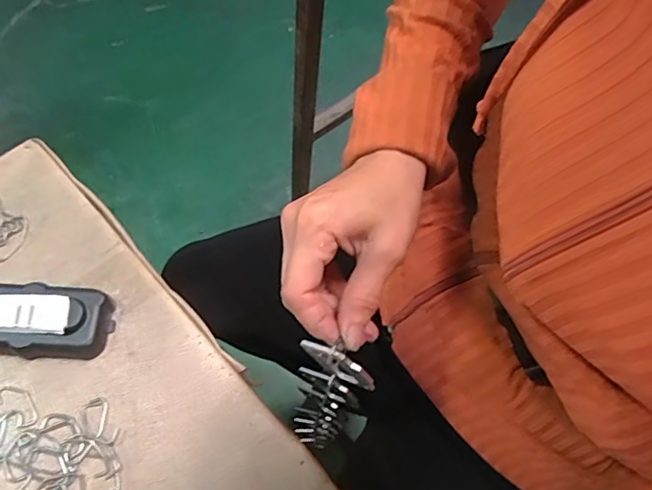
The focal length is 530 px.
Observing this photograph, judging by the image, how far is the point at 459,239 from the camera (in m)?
0.371

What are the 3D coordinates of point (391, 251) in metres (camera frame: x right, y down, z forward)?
(0.034, 0.004, 0.278)

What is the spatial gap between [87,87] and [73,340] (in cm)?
132.0

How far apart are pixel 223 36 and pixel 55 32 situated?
49.5 cm

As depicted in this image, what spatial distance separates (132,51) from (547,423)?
5.263 feet

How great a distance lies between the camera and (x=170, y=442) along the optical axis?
34.9 cm

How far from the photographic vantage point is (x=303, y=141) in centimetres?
107.1

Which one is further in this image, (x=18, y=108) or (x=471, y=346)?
(x=18, y=108)

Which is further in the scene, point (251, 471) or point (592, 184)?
point (251, 471)

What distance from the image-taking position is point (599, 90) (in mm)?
219

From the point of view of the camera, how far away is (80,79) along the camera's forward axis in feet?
4.806

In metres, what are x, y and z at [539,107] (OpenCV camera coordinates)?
(0.092, -0.059, 0.238)

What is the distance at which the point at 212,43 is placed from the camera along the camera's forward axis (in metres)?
1.682

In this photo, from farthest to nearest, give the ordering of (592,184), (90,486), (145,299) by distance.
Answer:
(145,299)
(90,486)
(592,184)

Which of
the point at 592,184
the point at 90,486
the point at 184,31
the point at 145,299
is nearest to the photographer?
the point at 592,184

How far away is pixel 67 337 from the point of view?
353 mm

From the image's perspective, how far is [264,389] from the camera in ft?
3.656

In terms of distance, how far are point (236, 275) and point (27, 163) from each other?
0.869 ft

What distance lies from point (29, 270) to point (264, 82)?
4.293 ft

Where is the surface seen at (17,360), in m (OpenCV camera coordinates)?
(-0.222, 0.083, 0.363)

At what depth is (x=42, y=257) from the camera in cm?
39.7

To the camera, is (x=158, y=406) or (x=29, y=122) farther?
(x=29, y=122)

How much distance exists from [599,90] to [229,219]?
46.39 inches
